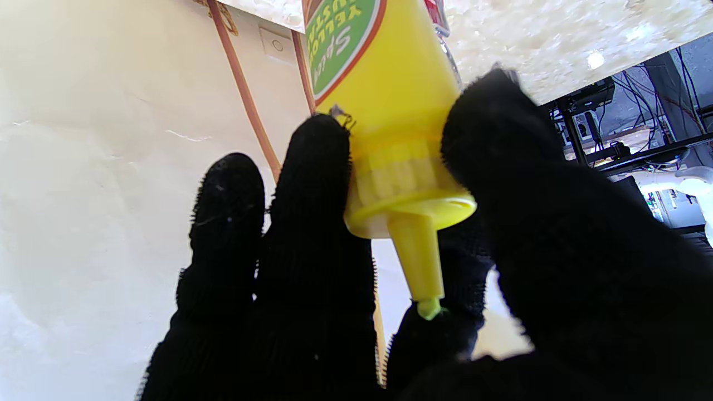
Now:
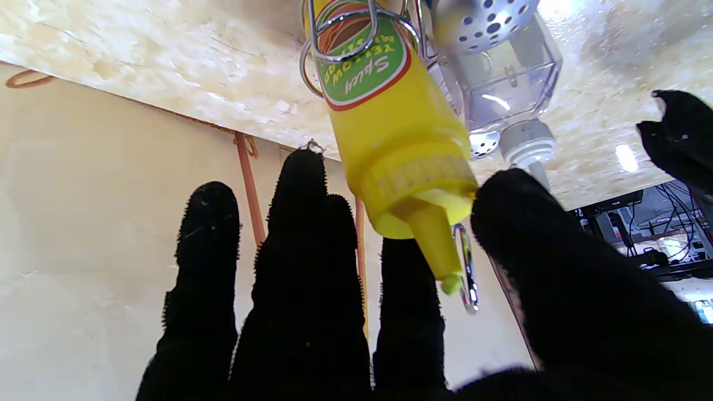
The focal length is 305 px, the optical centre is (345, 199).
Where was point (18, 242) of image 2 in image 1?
[0, 92]
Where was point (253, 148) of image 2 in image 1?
[231, 23]
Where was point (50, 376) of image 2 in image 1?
[70, 218]
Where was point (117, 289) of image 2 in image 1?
[118, 146]
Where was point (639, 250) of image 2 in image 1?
[606, 145]
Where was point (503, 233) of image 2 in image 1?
on the gripper
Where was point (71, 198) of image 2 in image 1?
[45, 53]
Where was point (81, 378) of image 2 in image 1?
[102, 221]
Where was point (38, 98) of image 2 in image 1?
out of view
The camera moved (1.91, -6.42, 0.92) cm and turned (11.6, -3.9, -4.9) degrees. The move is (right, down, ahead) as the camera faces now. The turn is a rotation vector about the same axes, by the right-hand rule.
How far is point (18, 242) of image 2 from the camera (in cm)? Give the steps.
Match in image 1: (0, 92)
Lens distortion: too large to triangulate
Depth by eye: about 17.4 cm
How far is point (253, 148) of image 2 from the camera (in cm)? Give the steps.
Match in image 1: (231, 23)
Lens distortion: small
Without the rotation = (231, 23) rotated by (-11.6, 3.9, 4.9) degrees = (274, 93)
Parallax in y = 93 - 148 = -55 px
Pixels from centre = 93 - 199 = -106 px
Depth = (focal length * move down - pixels from centre * move ahead) / parallax = (305 * (-6.42) - (-106) * 0.92) / (-55) = (-1958.1 - (-97.52)) / (-55) = -1860.58 / (-55) = 33.8 cm
